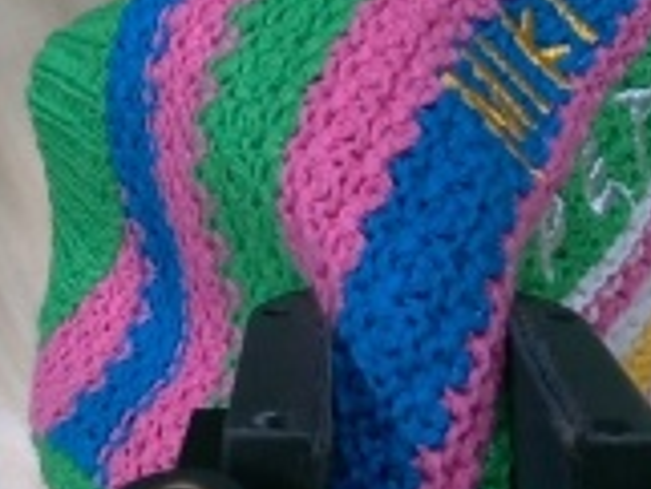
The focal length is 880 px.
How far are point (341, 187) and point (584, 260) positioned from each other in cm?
3.8

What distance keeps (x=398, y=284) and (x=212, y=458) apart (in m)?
0.03

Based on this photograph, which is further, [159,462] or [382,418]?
[159,462]

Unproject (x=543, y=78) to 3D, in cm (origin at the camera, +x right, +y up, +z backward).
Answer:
(2.7, 2.0, -10.8)

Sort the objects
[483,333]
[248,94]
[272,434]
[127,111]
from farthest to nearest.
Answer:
1. [127,111]
2. [248,94]
3. [483,333]
4. [272,434]

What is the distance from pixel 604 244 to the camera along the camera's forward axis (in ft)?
0.40

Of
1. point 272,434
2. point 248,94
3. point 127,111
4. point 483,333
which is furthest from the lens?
point 127,111

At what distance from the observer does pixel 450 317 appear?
9.2 cm

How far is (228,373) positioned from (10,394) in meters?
0.12

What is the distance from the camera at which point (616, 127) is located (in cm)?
11.8

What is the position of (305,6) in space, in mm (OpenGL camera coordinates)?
(-3, 31, -117)

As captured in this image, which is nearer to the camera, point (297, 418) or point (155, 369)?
point (297, 418)

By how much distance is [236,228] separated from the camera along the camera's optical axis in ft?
0.39

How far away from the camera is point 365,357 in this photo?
9.2 centimetres

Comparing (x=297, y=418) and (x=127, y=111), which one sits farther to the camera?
(x=127, y=111)

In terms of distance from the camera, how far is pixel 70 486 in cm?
15.1

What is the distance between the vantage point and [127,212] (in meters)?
0.16

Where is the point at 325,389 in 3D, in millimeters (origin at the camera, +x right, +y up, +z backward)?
(0, -14, -81)

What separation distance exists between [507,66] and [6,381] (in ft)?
0.56

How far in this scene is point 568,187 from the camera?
0.370ft

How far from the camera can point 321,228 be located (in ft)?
0.32
